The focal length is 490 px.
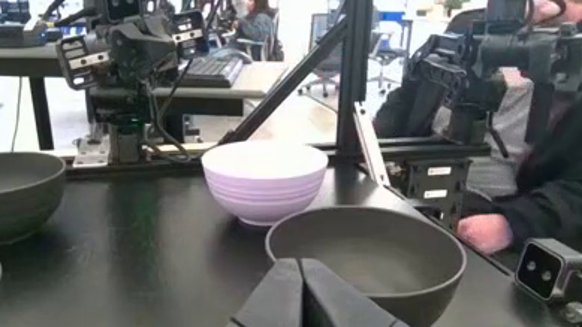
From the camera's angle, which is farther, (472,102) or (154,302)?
(472,102)

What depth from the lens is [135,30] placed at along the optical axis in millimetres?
541

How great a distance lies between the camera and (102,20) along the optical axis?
57.8 cm

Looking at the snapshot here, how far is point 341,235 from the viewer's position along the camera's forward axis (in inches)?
16.32

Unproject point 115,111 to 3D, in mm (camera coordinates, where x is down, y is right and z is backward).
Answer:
(-77, -261, -710)

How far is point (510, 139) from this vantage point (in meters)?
0.951

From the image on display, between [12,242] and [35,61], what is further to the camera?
[35,61]

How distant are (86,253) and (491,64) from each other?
2.188 ft

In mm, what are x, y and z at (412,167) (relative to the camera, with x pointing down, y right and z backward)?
(10, 216, -892)

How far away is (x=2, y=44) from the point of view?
1213 mm

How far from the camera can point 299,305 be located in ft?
0.263

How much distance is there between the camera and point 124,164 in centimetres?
73.8

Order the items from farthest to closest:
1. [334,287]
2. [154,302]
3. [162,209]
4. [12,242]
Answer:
[162,209], [12,242], [154,302], [334,287]

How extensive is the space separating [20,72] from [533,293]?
1.217m

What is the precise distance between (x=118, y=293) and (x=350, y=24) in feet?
1.784

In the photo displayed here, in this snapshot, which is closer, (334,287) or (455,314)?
(334,287)

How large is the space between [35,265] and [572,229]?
79.8cm

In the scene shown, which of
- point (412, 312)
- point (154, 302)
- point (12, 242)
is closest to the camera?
point (412, 312)

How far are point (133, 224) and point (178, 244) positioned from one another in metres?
0.081

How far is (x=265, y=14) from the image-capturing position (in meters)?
4.570

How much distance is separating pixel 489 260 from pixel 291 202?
0.219 metres

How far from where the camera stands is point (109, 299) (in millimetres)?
415

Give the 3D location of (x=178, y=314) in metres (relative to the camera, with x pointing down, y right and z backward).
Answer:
(0.130, -0.097, -0.401)
